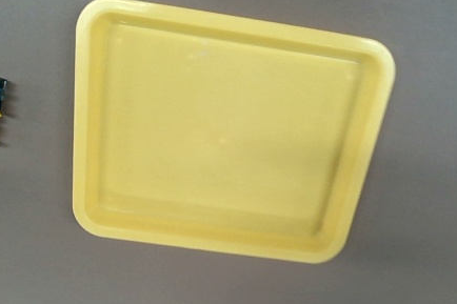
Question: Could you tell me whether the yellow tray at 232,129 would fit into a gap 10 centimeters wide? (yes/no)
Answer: No

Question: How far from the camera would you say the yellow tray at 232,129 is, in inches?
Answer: 18.7 inches

